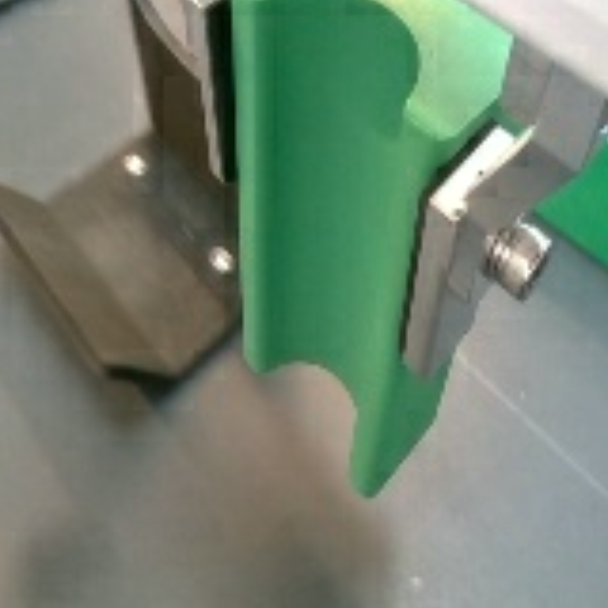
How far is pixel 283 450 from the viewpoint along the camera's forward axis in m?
0.25

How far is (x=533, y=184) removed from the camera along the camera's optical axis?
0.10 metres

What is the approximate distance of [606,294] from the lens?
0.29m

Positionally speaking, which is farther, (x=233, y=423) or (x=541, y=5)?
(x=233, y=423)

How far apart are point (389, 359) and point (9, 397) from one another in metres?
0.19

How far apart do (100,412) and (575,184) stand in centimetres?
23.7

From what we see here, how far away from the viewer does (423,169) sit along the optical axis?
11.6 centimetres

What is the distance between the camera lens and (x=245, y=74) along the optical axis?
0.475 ft

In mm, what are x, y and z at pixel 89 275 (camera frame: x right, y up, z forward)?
(-101, 10, 281)

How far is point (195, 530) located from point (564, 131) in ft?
0.60

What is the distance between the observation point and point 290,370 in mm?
267

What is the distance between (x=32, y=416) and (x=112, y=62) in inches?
8.18

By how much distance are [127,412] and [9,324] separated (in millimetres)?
75

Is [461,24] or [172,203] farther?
[172,203]

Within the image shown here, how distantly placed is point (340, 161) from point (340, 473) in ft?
0.40

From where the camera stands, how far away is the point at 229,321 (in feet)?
0.90

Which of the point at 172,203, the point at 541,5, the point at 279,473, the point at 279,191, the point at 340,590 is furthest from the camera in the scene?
the point at 172,203

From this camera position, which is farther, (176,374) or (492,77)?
(176,374)

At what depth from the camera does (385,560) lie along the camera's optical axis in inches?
8.74

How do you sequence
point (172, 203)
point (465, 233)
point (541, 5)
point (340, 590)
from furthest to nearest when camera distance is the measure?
point (172, 203) → point (340, 590) → point (465, 233) → point (541, 5)

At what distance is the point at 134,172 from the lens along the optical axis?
0.32 metres

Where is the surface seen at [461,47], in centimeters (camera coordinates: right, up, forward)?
(3.2, 3.9, 12.4)

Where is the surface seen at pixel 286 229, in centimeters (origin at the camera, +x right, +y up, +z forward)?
(-0.5, 1.5, 16.7)
